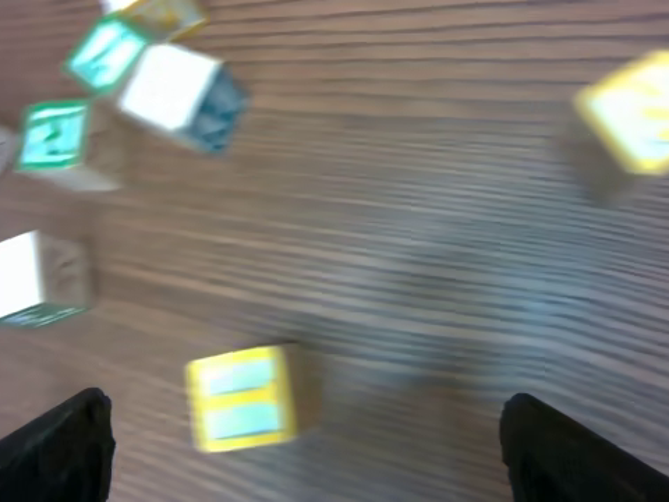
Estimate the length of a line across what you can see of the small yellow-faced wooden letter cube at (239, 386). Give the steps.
Actual size ≈ 3.0 cm
Edge pixels: (234, 352), (248, 447)
Apparent size = √((248 − 234)² + (447 − 352)²) = 96 px
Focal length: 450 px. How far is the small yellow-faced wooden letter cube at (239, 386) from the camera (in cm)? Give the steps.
Distance = focal length × actual size ÷ apparent size = 450 × 3.0 ÷ 96 = 14.1 cm
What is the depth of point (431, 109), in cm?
18.1
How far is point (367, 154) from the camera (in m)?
0.184
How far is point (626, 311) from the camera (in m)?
0.150
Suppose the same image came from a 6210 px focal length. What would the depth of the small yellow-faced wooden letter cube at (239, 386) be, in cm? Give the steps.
Distance = focal length × actual size ÷ apparent size = 6210 × 3.0 ÷ 96 = 194.1 cm
